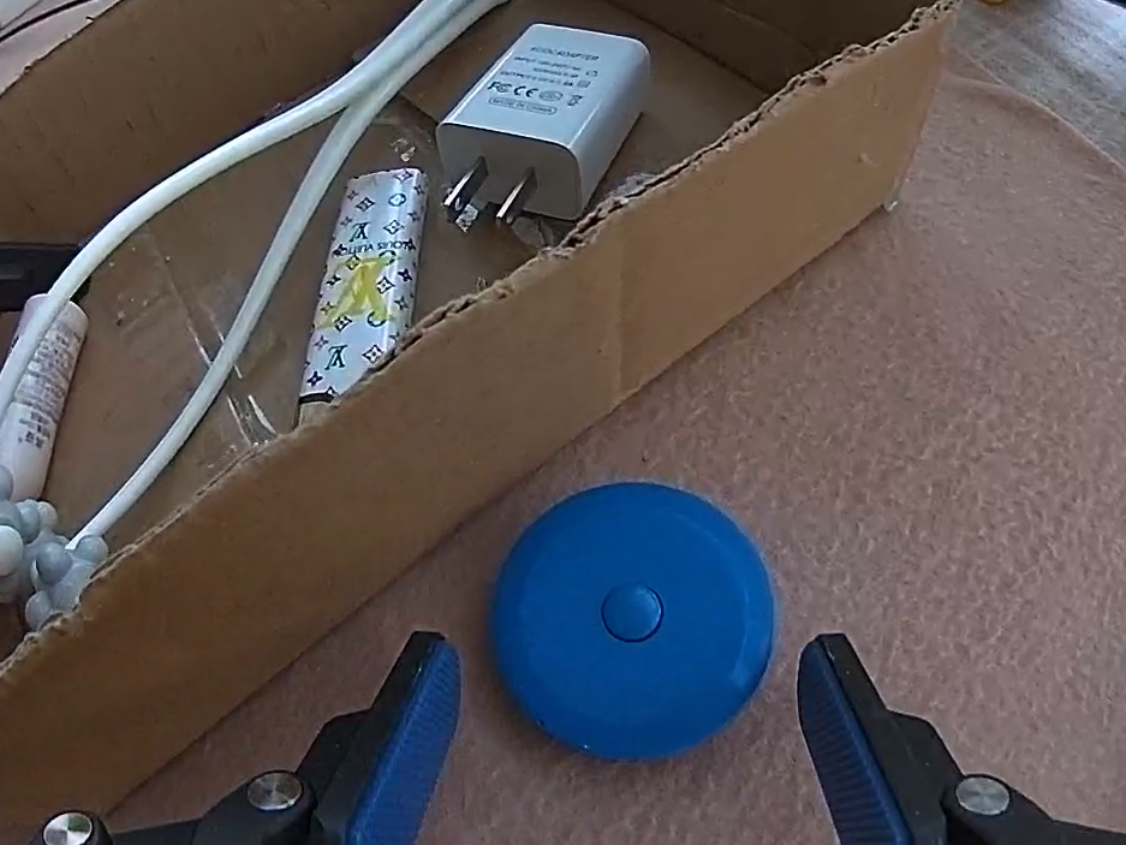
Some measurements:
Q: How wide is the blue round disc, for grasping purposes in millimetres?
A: around 49 mm
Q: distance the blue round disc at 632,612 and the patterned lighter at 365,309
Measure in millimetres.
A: around 84 mm
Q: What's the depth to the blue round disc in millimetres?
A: around 124 mm
